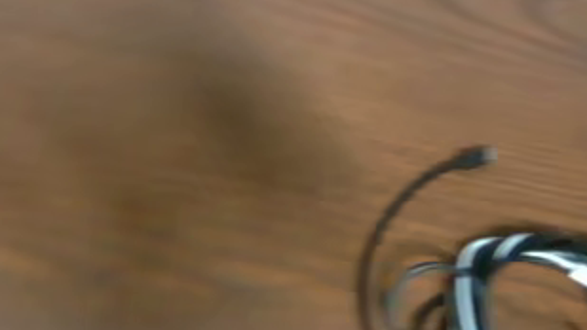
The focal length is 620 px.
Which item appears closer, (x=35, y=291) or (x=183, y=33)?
(x=35, y=291)

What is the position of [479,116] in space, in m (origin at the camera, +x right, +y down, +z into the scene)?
(0.131, -0.034, 0.428)

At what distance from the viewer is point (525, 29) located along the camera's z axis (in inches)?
18.59

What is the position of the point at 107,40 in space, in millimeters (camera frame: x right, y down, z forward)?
(-113, -76, 384)

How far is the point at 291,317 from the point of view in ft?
1.119

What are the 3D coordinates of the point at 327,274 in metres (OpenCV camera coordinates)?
(0.020, 0.063, 0.356)

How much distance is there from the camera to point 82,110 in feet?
1.187

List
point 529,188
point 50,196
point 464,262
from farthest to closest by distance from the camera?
point 529,188
point 464,262
point 50,196

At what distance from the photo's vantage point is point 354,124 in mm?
401

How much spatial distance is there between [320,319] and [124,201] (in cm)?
12.7

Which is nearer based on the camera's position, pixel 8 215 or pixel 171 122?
pixel 8 215

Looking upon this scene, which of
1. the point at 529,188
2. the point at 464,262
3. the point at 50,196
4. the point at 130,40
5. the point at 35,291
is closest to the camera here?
the point at 35,291

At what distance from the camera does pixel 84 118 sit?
360 millimetres

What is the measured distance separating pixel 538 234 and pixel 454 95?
0.110 metres

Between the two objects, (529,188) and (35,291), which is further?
(529,188)

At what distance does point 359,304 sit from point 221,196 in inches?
4.00

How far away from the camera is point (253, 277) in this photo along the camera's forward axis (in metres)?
0.345

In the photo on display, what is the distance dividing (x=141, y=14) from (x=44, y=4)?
5.7cm

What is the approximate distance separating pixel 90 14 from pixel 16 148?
99 millimetres

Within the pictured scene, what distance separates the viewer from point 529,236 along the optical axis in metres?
0.382

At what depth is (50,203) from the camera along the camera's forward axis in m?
0.336

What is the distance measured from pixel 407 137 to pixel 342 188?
0.062 metres

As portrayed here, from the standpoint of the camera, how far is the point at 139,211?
34.5 cm
